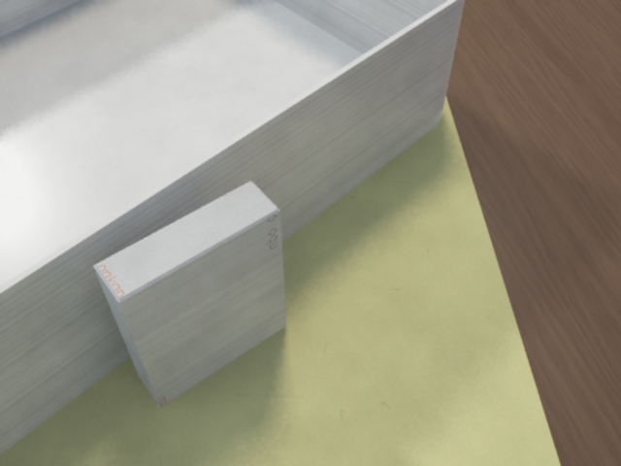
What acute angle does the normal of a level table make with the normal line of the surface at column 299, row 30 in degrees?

0

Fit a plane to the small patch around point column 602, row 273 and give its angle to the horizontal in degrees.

0

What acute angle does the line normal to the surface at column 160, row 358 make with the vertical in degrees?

90

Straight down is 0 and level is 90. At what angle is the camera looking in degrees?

39

